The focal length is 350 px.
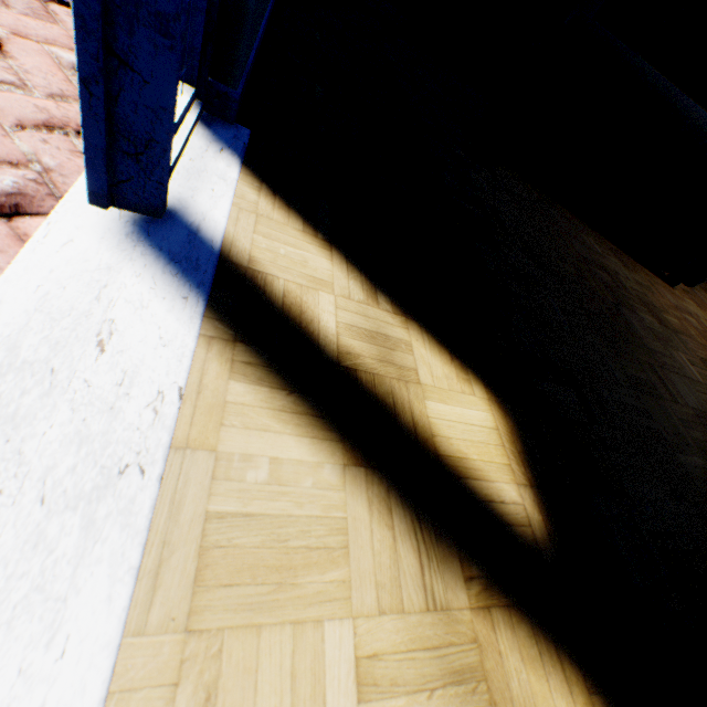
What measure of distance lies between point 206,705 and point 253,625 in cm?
9

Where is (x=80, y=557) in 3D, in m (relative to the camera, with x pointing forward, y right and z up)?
(0.46, -0.36, -0.27)

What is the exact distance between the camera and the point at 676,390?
187 centimetres

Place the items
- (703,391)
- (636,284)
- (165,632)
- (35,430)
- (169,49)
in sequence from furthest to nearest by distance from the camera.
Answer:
(636,284)
(703,391)
(169,49)
(35,430)
(165,632)

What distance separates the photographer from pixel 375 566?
0.64m

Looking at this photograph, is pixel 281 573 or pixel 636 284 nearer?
pixel 281 573

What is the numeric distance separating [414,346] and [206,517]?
708mm

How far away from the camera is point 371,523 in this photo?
68cm

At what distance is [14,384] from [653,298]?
12.3ft

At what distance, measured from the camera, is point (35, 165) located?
3.05ft

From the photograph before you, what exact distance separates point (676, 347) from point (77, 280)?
3150 millimetres

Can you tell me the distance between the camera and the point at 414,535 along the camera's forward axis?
0.71m

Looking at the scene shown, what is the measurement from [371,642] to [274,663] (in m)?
0.16

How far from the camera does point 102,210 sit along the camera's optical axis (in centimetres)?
81

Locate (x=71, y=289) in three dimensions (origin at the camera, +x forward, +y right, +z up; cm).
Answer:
(67, -53, 12)

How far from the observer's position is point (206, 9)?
101cm

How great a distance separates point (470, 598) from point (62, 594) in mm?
658

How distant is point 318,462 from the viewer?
2.30ft

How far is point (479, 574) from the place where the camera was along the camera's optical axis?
2.36ft

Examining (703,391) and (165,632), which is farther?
(703,391)

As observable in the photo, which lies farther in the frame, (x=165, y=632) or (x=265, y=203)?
(x=265, y=203)

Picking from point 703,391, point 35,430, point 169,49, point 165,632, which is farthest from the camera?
point 703,391

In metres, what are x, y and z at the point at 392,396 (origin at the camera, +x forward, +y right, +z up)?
(0.90, 0.10, -0.11)
